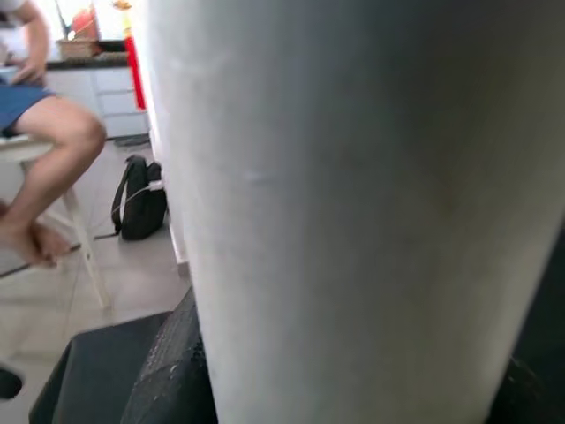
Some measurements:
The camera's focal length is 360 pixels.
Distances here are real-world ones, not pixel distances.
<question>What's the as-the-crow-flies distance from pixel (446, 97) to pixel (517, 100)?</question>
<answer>0.9 centimetres</answer>
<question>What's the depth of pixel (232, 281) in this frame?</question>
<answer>5.6 centimetres</answer>
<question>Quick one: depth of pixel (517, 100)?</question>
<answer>4.2 centimetres</answer>
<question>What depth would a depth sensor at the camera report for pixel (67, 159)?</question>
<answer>92.6 centimetres</answer>
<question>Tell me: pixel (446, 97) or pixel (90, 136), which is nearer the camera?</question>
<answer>pixel (446, 97)</answer>
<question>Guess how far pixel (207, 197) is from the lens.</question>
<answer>5.4 centimetres</answer>
